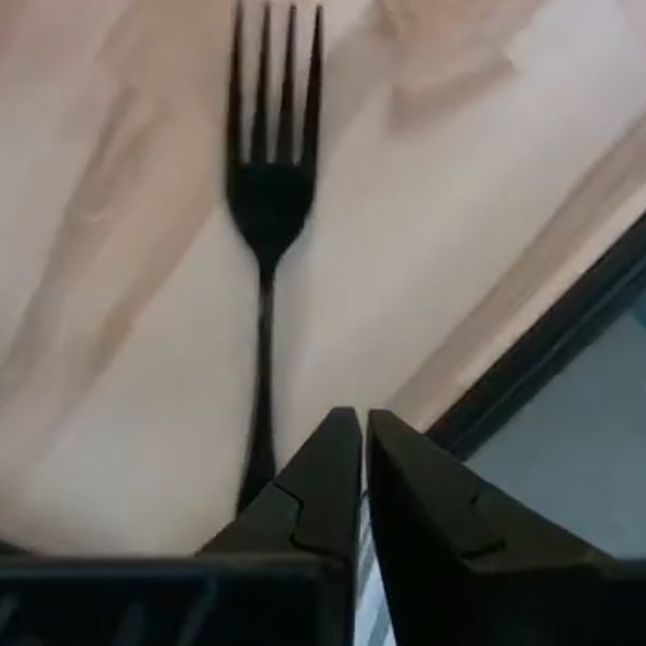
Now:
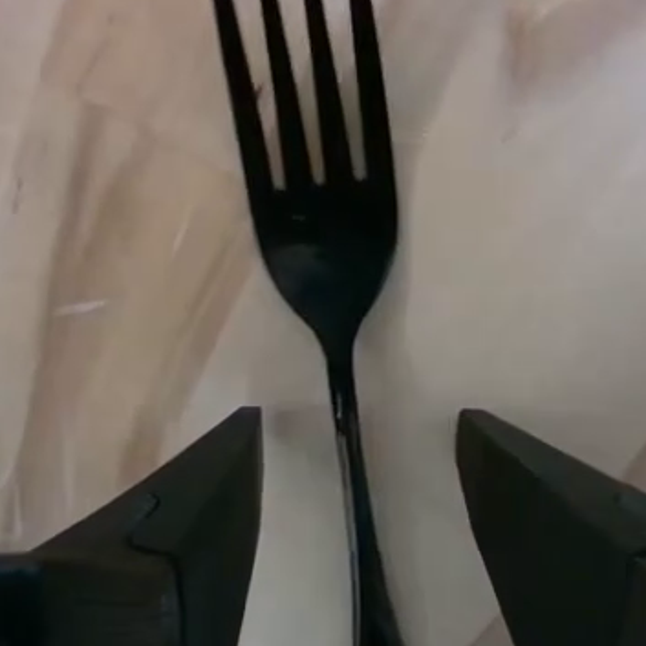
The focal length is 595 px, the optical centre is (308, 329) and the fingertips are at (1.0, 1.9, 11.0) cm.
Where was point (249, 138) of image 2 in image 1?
[233, 126]
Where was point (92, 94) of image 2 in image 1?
[129, 76]
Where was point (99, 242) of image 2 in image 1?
[115, 176]
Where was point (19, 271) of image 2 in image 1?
[52, 188]
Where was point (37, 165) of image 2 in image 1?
[81, 117]
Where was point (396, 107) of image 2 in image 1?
[324, 119]
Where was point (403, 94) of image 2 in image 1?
[330, 111]
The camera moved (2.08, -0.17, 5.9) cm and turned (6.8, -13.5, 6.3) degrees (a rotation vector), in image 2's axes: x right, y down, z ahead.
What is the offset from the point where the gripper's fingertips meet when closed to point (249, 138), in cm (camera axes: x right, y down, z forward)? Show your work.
In image 1: (233, 126)
Lens distortion: small
Without the rotation = (233, 126) rotated by (-6.8, 13.5, -6.3) degrees = (357, 205)
Parallax in x = 357 - 249 = 108 px
Pixels from centre = 357 - 308 = 49 px
Depth = (focal length × move right - pixels from centre × move ahead) / parallax = (595 × 2.08 - 49 × 5.9) / 108 = (1237.6 - 289.1) / 108 = 948.5 / 108 = 8.8 cm
Right of the camera = (x - centre x) × depth / focal length = (249 - 308) × 8.8 / 595 = -0.9 cm
Down from the camera = (y - centre y) × depth / focal length = (138 - 329) × 8.8 / 595 = -2.8 cm
From the fingertips = (right, down, depth) - fingertips = (-0.9, -2.8, 8.8) - (1.0, 1.9, 11.0) = (-1.9, -4.7, -2.2) cm
Between the fingers? no
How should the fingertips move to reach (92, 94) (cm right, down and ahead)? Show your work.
In image 1: (129, 76)
Lens distortion: small
Without the rotation = (129, 76) rotated by (-6.8, 13.5, -6.3) degrees = (258, 177)
Parallax in x = 258 - 92 = 166 px
Pixels from centre = 258 - 308 = -50 px
Depth = (focal length × move right - pixels from centre × move ahead) / parallax = (595 × 2.08 - (-50) × 5.9) / 166 = (1237.6 - (-295)) / 166 = 1532.6 / 166 = 9.2 cm
Right of the camera = (x - centre x) × depth / focal length = (92 - 308) × 9.2 / 595 = -3.3 cm
Down from the camera = (y - centre y) × depth / focal length = (94 - 329) × 9.2 / 595 = -3.6 cm
From the fingertips = (right, down, depth) - fingertips = (-3.3, -3.6, 9.2) - (1.0, 1.9, 11.0) = (-4.3, -5.5, -1.8) cm
Between the fingers? no
